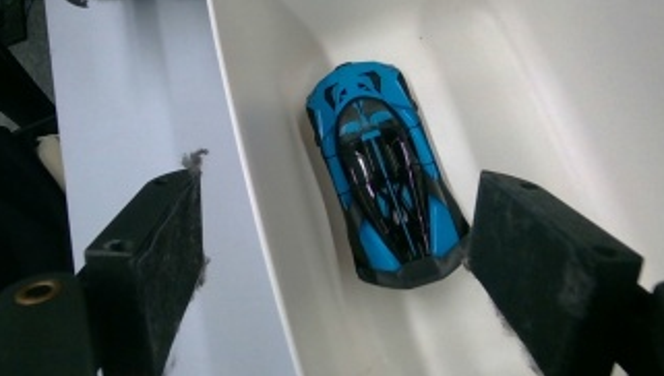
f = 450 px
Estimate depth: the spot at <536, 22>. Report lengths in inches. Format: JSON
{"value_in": 12}
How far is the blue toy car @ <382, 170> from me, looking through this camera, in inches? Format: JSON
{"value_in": 11}
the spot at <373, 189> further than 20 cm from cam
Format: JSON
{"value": true}
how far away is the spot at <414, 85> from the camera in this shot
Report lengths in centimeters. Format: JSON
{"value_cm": 32}
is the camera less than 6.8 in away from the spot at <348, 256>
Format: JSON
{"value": false}
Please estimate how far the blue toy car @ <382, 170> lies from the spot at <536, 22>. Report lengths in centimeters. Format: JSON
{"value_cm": 15}
